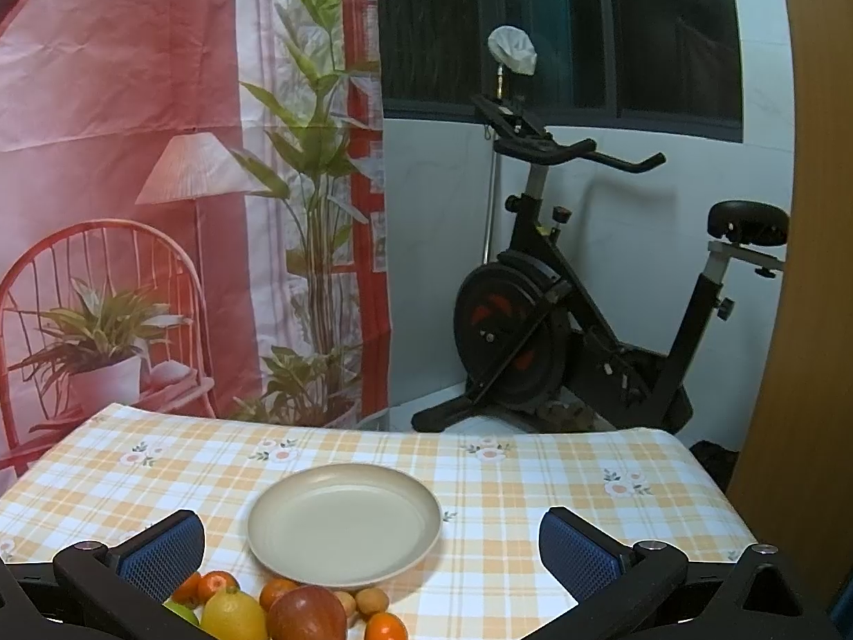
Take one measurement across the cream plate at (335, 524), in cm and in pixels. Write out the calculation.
Physical span ≈ 19.4 cm
Edges: (248, 526), (440, 526)
Span in the image = 440 − 248 = 192 px
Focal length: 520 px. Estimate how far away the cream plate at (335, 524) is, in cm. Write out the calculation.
Depth = focal length × physical span ÷ span in the image = 520 × 19.4 ÷ 192 = 52.5 cm
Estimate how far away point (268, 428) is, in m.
0.743
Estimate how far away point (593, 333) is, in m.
1.142
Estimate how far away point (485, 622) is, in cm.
40.4
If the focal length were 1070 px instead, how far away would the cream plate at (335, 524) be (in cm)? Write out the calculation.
Depth = focal length × physical span ÷ span in the image = 1070 × 19.4 ÷ 192 = 108.1 cm
